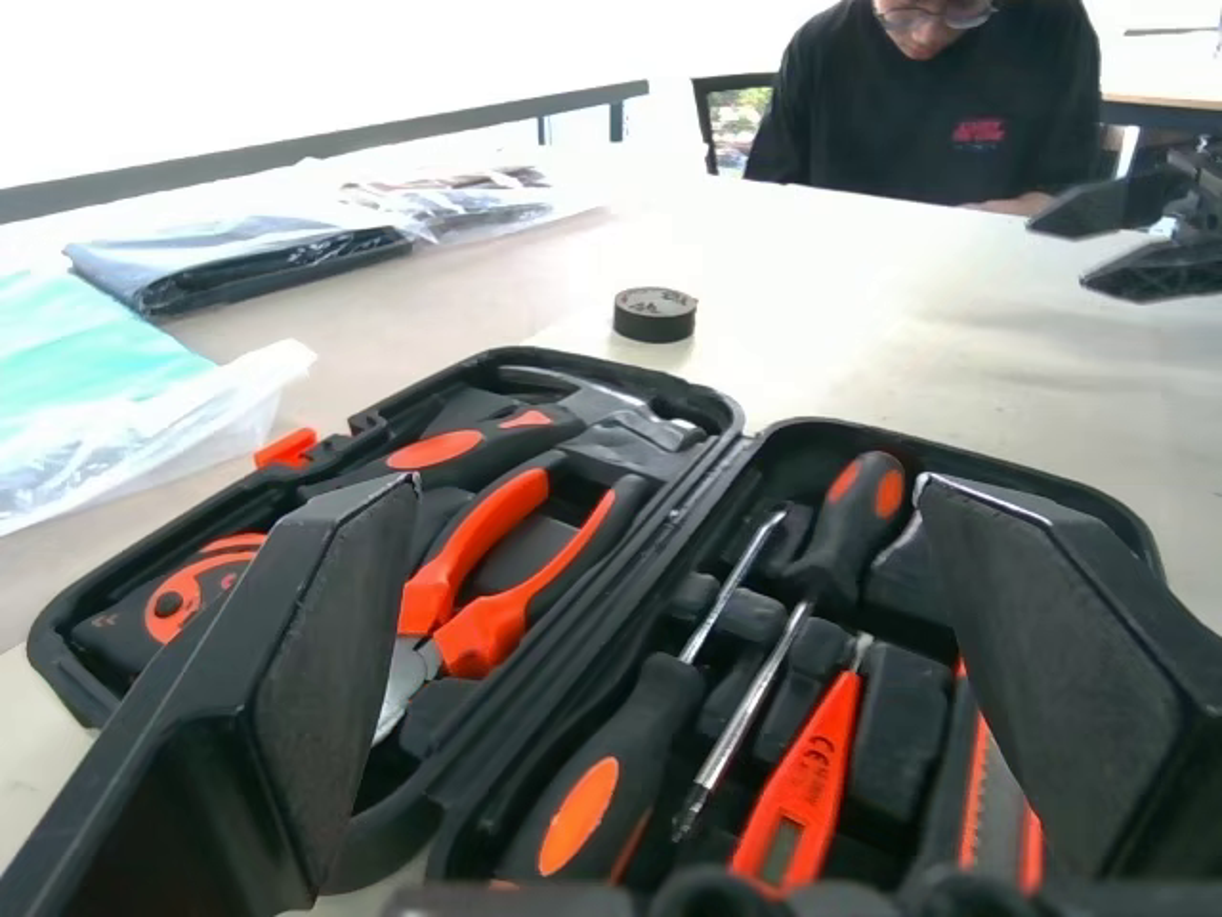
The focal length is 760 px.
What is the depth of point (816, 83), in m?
1.01
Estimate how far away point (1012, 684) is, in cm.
7.9
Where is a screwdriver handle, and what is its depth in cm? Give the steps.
Location: (860, 520)
Edge pixels: (821, 511), (885, 545)
Span in the image = √((885 − 821)² + (545 − 511)²) = 72 px
Real span ≈ 2.4 cm
Depth = focal length × real span / span in the image = 760 × 2.4 / 72 = 25.3 cm
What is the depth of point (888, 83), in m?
0.97
